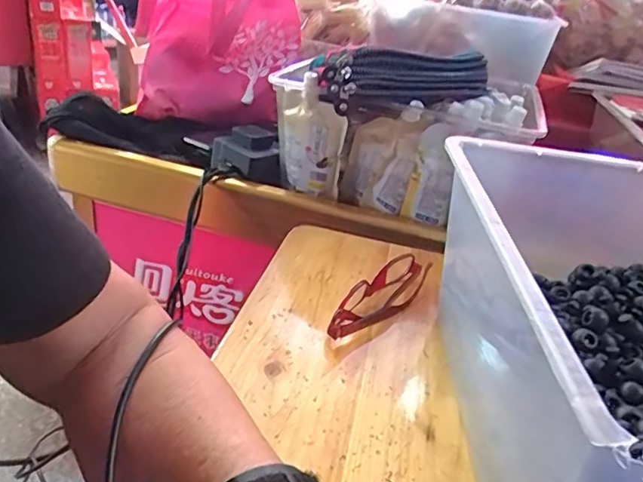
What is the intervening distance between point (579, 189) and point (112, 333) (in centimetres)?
32.9

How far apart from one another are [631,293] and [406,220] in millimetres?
262

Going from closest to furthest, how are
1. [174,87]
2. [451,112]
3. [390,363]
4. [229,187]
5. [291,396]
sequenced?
[291,396], [390,363], [451,112], [229,187], [174,87]

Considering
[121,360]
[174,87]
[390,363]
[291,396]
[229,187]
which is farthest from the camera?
[174,87]

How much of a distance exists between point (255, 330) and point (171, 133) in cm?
42.5

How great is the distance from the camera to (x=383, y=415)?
34.1 centimetres

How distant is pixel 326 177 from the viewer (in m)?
0.615

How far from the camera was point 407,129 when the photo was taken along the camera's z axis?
569 millimetres

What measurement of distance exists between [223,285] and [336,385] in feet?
1.229

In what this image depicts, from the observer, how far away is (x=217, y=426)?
24.0 cm

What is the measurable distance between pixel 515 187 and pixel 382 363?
6.67 inches

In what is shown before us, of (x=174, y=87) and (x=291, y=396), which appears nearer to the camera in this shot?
(x=291, y=396)

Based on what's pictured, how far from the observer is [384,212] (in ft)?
2.033

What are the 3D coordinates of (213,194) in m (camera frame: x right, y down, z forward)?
(-0.127, -0.054, 0.630)

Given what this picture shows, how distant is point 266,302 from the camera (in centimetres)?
43.4

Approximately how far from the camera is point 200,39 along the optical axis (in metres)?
0.759

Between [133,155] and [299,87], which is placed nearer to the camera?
[299,87]

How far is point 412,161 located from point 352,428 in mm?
326

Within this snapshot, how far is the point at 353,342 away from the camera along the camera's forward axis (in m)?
0.403

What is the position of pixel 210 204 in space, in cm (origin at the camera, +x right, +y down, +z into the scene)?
(-13.1, -4.3, 63.3)

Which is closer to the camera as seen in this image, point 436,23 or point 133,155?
point 133,155

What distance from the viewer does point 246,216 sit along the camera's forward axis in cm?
62.3

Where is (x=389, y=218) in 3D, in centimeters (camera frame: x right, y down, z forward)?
(7.8, -2.6, 61.0)
